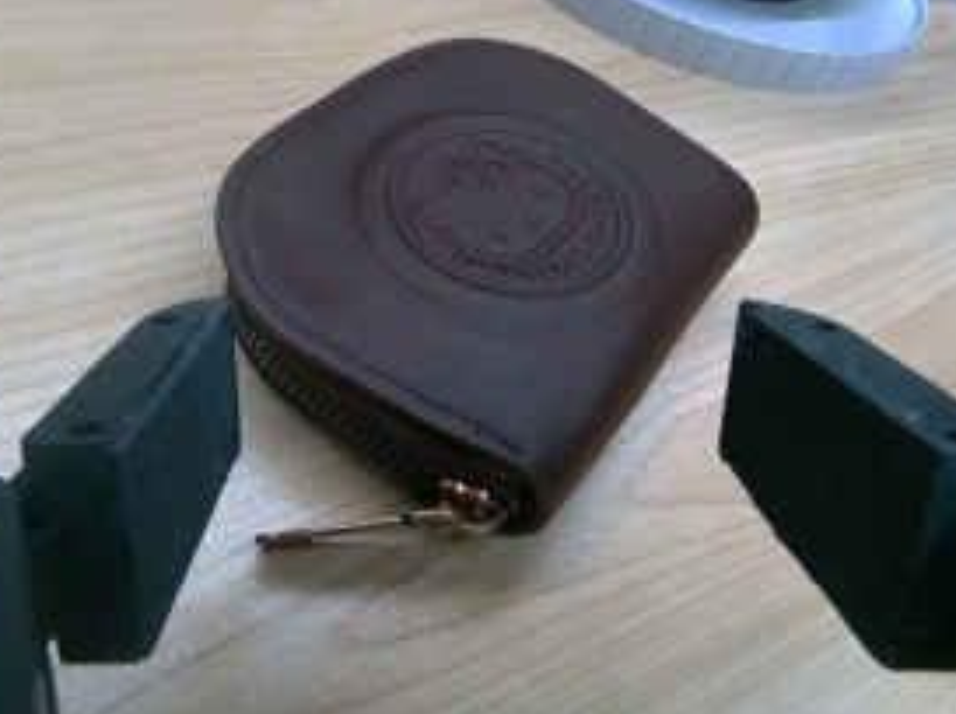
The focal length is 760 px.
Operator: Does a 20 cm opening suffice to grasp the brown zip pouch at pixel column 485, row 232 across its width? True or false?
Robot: True
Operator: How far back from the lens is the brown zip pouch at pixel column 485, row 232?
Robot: 145 mm
